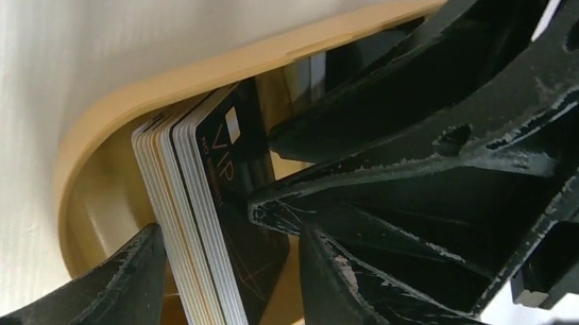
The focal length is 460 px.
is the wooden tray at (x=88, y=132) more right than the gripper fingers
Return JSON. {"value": false}
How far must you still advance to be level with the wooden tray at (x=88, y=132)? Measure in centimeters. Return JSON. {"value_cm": 1.5}
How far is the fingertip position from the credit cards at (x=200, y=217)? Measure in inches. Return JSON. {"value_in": 0.6}
